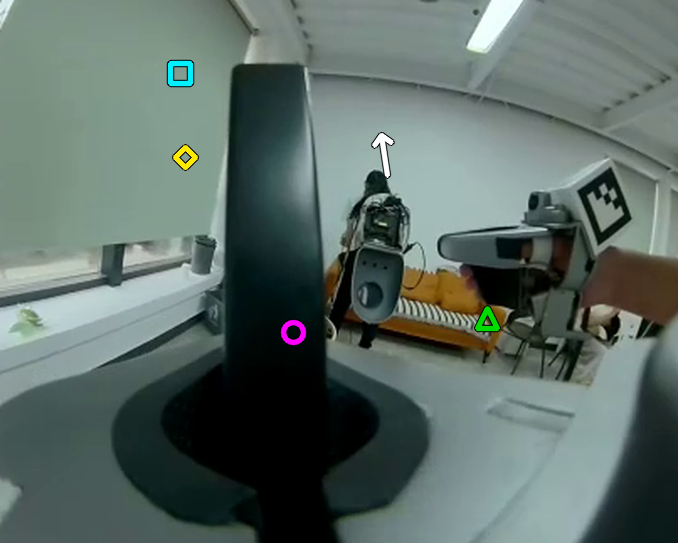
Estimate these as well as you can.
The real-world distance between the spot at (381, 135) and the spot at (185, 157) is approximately 2.22 meters.
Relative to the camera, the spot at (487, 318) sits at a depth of 2.50 meters.
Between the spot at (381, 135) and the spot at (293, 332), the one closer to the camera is the spot at (293, 332).
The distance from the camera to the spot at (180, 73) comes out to 0.99 meters.
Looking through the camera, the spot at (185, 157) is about 1.34 meters away.
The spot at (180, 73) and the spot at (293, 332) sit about 1.74 meters from each other.
